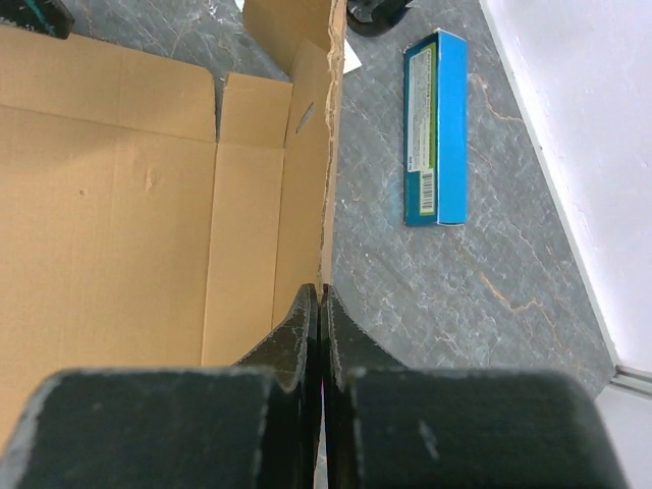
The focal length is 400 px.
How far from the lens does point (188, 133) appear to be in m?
0.326

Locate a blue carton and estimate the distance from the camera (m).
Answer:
(437, 128), 0.384 m

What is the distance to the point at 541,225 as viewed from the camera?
0.527 metres

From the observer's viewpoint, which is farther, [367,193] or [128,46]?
[367,193]

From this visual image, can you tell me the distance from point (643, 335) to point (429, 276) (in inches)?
15.33

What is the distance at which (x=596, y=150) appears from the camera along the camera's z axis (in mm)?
494

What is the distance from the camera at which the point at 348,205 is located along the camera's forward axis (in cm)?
39.9

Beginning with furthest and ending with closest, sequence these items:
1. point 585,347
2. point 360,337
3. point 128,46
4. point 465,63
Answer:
point 585,347
point 465,63
point 128,46
point 360,337

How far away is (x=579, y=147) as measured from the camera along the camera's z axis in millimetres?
509

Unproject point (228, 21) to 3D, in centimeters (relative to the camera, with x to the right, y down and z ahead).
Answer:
(-8.3, -19.5, 34.5)

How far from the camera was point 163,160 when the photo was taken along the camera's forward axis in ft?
1.050

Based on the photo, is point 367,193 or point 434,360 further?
point 434,360

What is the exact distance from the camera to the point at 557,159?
1.754 feet

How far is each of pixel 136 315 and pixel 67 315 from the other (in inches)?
1.84

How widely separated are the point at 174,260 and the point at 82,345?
92 millimetres

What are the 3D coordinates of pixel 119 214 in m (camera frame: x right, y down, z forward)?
(-0.159, -0.024, 0.308)

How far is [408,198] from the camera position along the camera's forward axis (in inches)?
16.55

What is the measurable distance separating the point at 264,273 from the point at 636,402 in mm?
612
